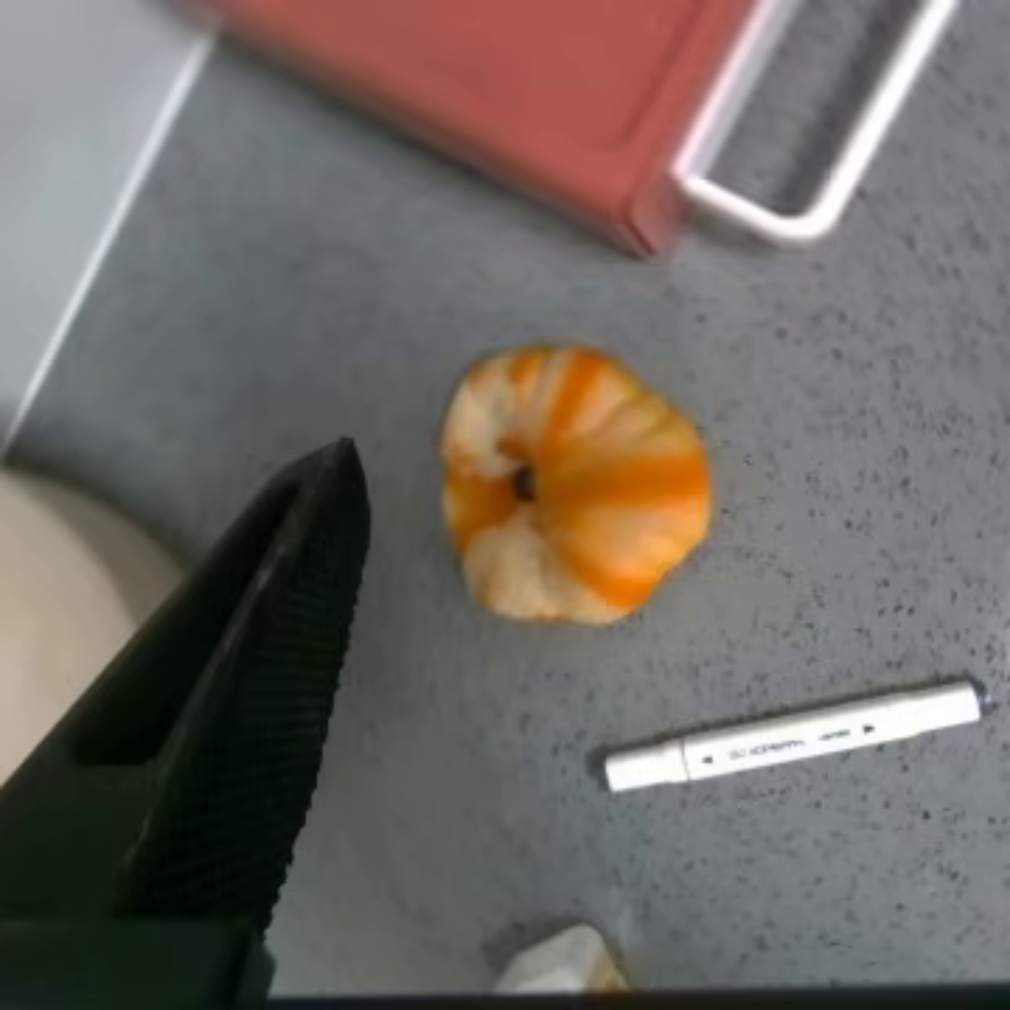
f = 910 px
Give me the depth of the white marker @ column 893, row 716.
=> ~13.2 inches.
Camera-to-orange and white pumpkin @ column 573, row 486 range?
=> ~12.5 inches.
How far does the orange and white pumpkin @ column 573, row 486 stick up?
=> ~1.9 inches.
